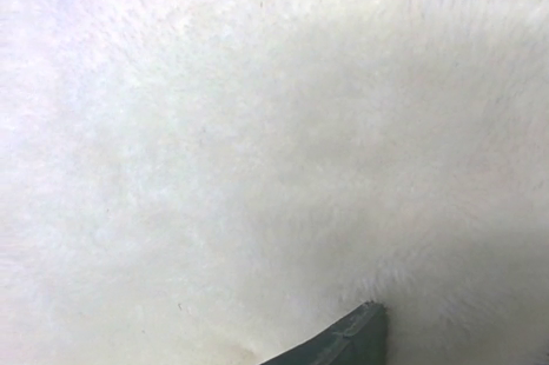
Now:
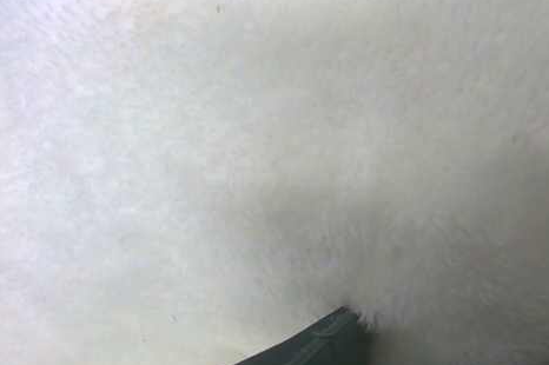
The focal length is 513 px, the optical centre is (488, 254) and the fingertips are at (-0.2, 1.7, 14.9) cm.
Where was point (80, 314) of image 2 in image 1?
[87, 303]
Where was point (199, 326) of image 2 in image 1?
[203, 313]
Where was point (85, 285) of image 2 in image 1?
[99, 272]
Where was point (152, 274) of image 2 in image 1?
[169, 257]
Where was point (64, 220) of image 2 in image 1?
[93, 205]
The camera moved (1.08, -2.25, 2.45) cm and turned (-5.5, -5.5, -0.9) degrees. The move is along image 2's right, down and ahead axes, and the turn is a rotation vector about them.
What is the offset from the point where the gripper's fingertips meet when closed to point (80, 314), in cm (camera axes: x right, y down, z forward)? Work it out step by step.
Match in image 1: (87, 303)
Lens distortion: small
Corrected for the turn = (87, 303) rotated by (5.5, 5.5, 0.9) degrees = (162, 246)
Parallax in x = 162 - 80 = 82 px
Pixels from centre = 162 - 488 = -326 px
Depth = (focal length · move right - pixels from centre · move ahead) / parallax = (513 · 1.08 - (-326) · 2.45) / 82 = (554.04 - (-798.7)) / 82 = 1352.74 / 82 = 16.5 cm
Right of the camera ≈ -13.3 cm
Down from the camera ≈ 2.0 cm
From the fingertips = (right, down, depth) - fingertips = (-13.3, 2.0, 16.5) - (-0.2, 1.7, 14.9) = (-13.1, 0.3, 1.6) cm
Would the fingertips close on that exact spot? no
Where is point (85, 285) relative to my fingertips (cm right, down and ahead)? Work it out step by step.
Match in image 1: (99, 272)
Lens distortion: small
Corrected for the turn = (99, 272) rotated by (5.5, 5.5, 0.9) degrees = (171, 218)
Parallax in x = 171 - 85 = 86 px
Pixels from centre = 171 - 488 = -317 px
Depth = (focal length · move right - pixels from centre · move ahead) / parallax = (513 · 1.08 - (-317) · 2.45) / 86 = (554.04 - (-776.65)) / 86 = 1330.69 / 86 = 15.5 cm
Right of the camera ≈ -12.4 cm
Down from the camera ≈ 1.0 cm
From the fingertips = (right, down, depth) - fingertips = (-12.4, 1.0, 15.5) - (-0.2, 1.7, 14.9) = (-12.2, -0.7, 0.6) cm
Would the fingertips close on that exact spot? no
